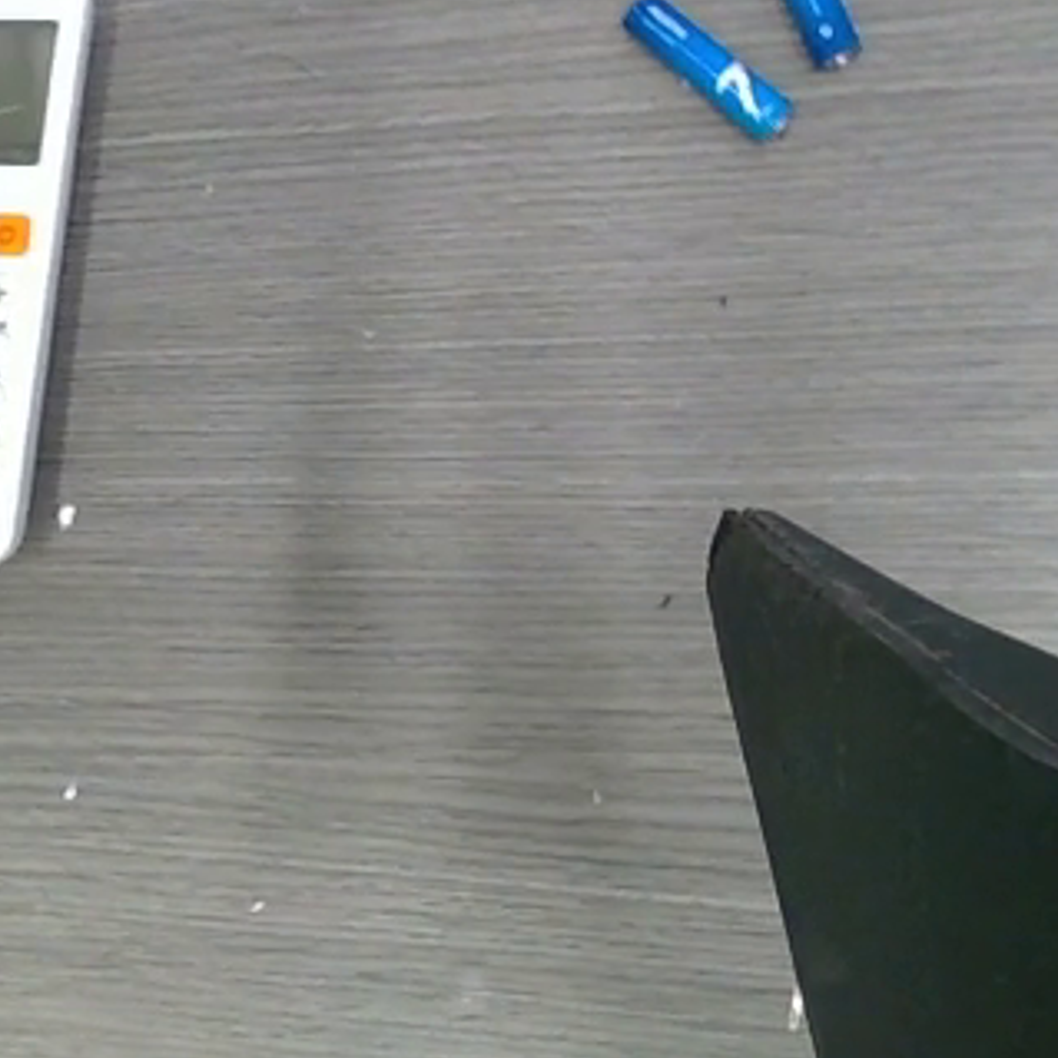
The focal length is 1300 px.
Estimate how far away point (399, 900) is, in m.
0.27
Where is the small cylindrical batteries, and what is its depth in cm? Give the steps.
Location: (708, 61)
Edges: (635, 4), (782, 129)
Size in pixels = sqrt((782 - 635)**2 + (129 - 4)**2) = 193 px
Physical size ~ 4.2 cm
Distance from the camera = focal length * physical size / size in pixels = 1300 * 4.2 / 193 = 28.3 cm
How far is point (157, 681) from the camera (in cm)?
29.0
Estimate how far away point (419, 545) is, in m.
0.28
